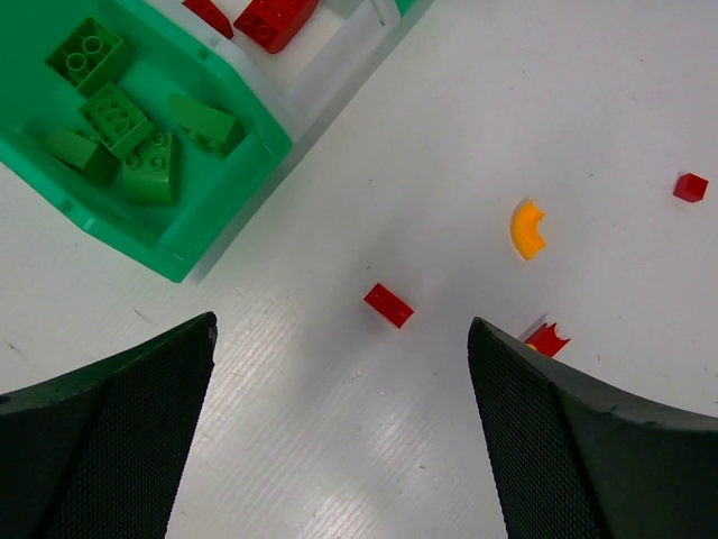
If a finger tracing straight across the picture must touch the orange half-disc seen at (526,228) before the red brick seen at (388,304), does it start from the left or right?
right
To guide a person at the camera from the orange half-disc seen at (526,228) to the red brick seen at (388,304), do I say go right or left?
left
